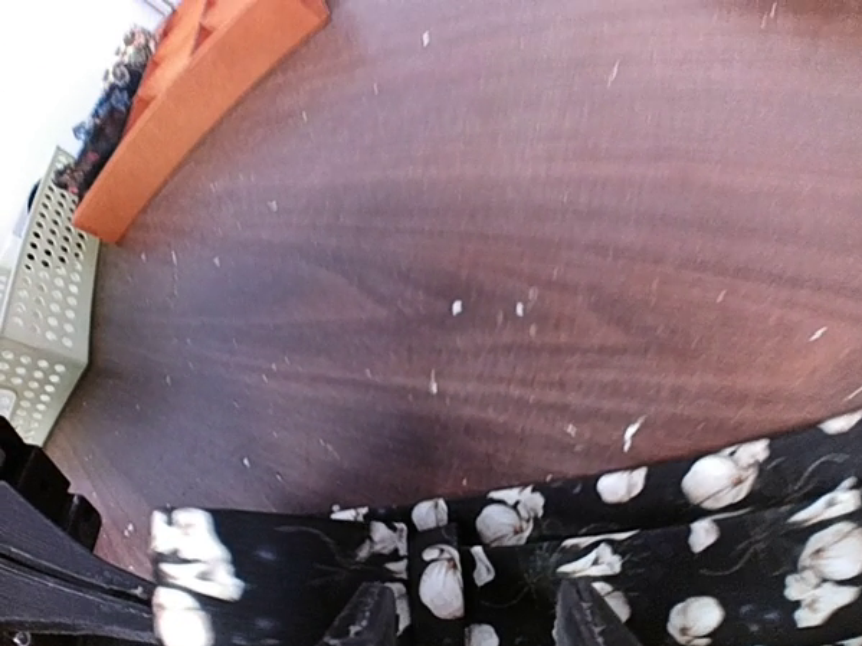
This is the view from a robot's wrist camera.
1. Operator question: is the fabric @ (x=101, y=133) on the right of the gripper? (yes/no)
no
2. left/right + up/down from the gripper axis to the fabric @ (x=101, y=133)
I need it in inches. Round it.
11 in to the left; 5 in up
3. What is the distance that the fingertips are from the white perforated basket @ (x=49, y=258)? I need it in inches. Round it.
17 in
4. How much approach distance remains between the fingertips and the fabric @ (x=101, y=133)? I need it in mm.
263 mm
